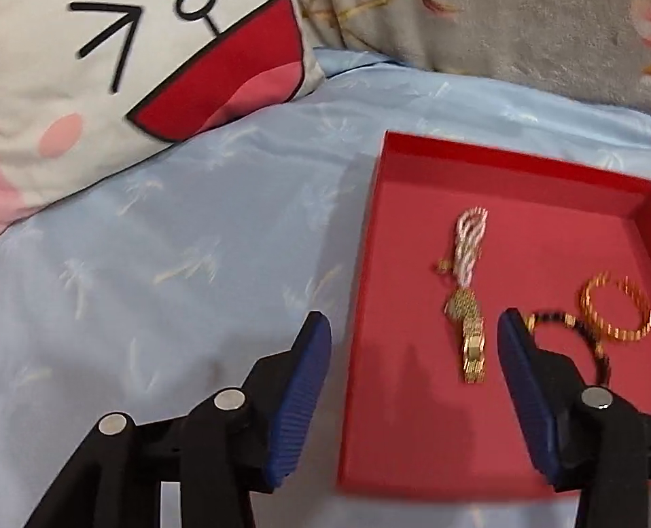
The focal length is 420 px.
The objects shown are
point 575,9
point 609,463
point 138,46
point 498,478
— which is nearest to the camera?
point 609,463

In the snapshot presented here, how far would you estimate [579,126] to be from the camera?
33.8 centimetres

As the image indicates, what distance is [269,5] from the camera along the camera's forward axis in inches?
12.50

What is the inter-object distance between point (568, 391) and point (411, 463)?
14.6 centimetres

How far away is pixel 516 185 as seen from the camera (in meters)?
0.30

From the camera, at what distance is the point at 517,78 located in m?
0.39

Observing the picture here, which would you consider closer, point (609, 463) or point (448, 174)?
point (609, 463)

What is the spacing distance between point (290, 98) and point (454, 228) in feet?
0.67

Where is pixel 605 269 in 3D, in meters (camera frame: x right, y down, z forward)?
(0.211, 0.010, 0.269)

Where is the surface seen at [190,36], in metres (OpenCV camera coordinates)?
(-0.115, -0.171, 0.284)

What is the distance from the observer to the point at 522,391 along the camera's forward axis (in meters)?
0.09

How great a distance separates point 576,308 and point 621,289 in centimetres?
4.9

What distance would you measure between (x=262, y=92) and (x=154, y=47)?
0.11m

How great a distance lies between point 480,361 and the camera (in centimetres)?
22.6

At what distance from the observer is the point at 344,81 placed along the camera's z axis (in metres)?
0.40

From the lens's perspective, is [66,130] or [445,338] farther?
[66,130]

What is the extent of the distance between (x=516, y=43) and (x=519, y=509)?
1.358ft

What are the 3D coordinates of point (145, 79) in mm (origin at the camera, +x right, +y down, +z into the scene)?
(-145, -133, 278)

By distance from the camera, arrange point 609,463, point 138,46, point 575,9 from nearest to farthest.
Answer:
point 609,463 → point 138,46 → point 575,9

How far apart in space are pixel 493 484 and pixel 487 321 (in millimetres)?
103

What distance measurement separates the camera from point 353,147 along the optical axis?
0.34 m

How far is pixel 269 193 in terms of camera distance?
0.31 metres

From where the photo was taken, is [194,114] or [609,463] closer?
[609,463]
